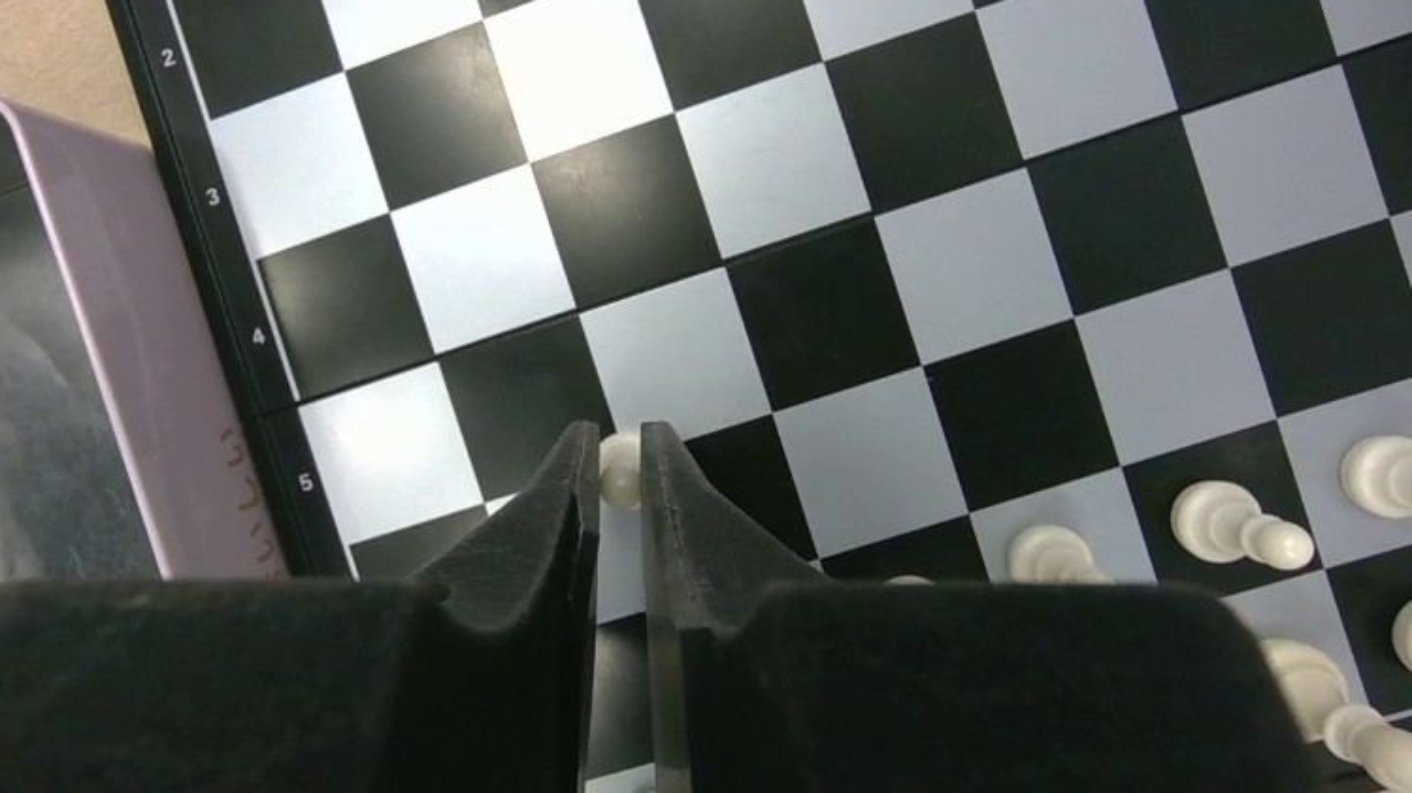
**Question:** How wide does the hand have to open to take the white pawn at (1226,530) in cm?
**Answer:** approx. 1.3 centimeters

